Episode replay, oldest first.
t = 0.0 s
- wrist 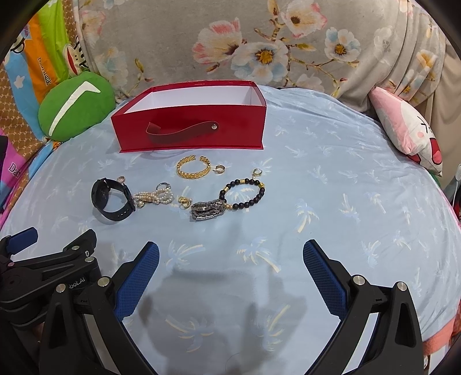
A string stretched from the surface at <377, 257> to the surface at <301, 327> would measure 152 mm.
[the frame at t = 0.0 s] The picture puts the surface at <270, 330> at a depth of 139 mm.
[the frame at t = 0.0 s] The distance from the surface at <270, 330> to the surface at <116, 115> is 463 mm.
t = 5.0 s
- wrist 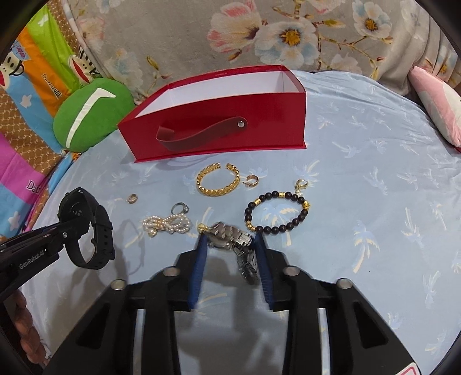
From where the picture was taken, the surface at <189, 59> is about 471 mm away.
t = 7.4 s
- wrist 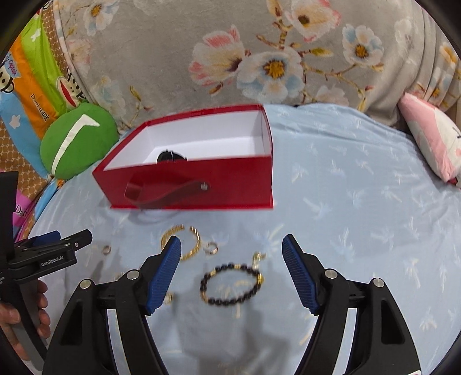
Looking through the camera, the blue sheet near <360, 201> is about 249 mm away.
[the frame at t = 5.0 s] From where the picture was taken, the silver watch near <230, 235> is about 121 mm away.
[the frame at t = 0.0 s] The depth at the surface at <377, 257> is 182 mm.
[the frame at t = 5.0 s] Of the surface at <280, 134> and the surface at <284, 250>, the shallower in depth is the surface at <284, 250>.
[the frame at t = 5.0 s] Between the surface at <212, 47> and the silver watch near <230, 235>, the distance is 594 mm.
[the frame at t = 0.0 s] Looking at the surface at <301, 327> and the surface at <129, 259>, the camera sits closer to the surface at <301, 327>.
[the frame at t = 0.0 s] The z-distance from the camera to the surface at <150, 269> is 94 mm.
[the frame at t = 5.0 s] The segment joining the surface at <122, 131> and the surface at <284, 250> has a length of 325 mm.
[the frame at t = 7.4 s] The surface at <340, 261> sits 186 mm from the camera.
